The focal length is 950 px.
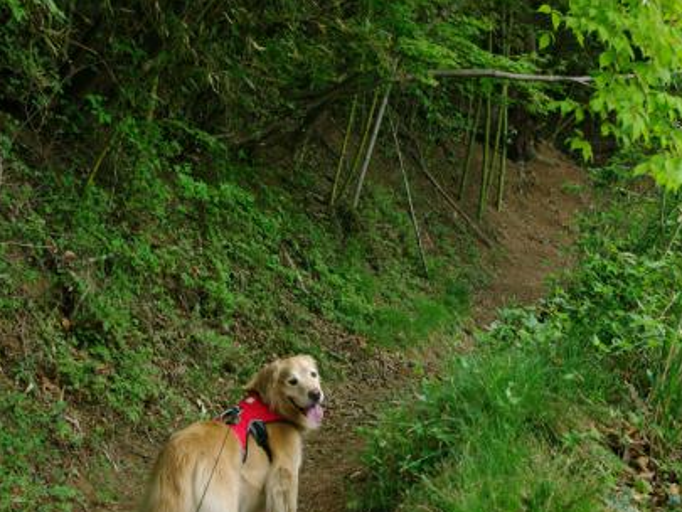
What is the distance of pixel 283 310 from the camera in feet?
29.8

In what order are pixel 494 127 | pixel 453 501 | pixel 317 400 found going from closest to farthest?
pixel 453 501
pixel 317 400
pixel 494 127

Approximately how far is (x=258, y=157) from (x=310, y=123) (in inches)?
30.3

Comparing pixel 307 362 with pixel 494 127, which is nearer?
pixel 307 362

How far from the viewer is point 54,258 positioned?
7012 millimetres

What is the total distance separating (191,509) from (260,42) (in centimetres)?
558

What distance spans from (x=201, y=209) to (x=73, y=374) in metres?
2.95

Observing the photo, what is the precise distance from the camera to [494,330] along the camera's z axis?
6.84 meters

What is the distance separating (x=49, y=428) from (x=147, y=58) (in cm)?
353

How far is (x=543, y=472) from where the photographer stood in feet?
14.7

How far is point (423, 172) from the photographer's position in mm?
14572

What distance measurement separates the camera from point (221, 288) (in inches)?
333

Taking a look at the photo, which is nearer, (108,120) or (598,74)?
(598,74)

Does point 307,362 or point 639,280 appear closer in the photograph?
point 307,362

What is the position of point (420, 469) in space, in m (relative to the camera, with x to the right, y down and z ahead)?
(0.42, 1.12, 4.97)

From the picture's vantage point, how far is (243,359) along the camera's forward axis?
26.6 ft

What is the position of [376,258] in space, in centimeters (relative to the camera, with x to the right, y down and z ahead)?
(43, 3, 1144)

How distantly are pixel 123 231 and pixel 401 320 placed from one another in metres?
3.26

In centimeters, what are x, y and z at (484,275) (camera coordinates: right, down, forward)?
(199, 27, 1310)

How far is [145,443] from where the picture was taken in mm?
6684

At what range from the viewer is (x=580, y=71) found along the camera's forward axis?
14799mm

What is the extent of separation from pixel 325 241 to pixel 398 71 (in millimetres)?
2389

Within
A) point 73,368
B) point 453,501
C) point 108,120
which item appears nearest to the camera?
point 453,501
